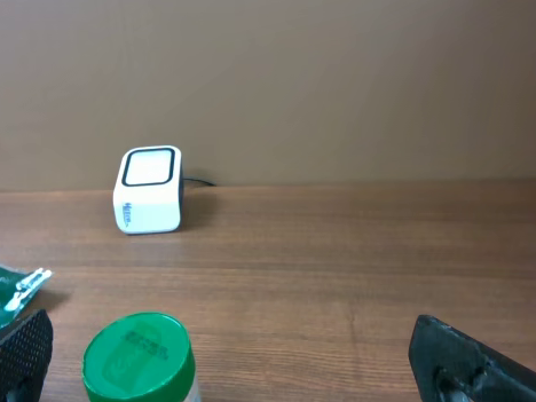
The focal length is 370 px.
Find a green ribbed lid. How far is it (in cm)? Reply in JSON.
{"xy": [139, 368], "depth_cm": 21.3}
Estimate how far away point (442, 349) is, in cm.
8.1
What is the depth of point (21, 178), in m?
0.680
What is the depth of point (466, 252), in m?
0.425
